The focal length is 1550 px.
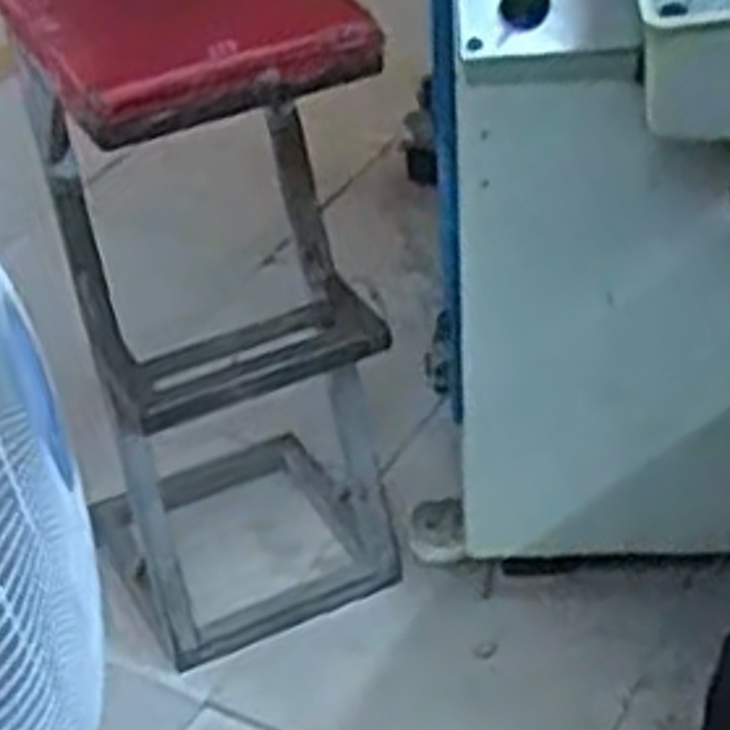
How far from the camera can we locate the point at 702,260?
145.4 centimetres

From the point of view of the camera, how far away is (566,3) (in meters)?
1.31

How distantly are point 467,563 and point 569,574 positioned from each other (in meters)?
0.12

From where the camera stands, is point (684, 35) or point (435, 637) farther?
point (435, 637)

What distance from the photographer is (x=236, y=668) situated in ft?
5.66

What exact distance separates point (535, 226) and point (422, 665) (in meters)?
0.54

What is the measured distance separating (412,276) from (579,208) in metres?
0.83

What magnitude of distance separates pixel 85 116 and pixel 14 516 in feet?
1.76

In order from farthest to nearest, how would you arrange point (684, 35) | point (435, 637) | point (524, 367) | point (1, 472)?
1. point (435, 637)
2. point (524, 367)
3. point (684, 35)
4. point (1, 472)

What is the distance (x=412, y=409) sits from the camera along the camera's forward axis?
6.859 ft

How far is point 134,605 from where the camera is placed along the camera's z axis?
5.735ft

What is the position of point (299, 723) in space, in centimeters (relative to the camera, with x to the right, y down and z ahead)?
(-7.1, 38.4, 167.7)

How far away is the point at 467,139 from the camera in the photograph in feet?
4.70

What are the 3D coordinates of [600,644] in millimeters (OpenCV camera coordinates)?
(255, 303, 1707)

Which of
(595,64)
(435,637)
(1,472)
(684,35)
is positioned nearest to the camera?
(1,472)

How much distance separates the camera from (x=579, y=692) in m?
1.66

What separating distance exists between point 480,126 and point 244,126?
1219 mm

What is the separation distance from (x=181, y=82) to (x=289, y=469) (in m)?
0.70

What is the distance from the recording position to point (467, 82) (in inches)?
53.94

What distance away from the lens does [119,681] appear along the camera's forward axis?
5.478ft

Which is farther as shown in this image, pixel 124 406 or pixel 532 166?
pixel 124 406

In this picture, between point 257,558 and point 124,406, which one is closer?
point 124,406

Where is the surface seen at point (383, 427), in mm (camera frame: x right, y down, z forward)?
(24, 84, 2101)
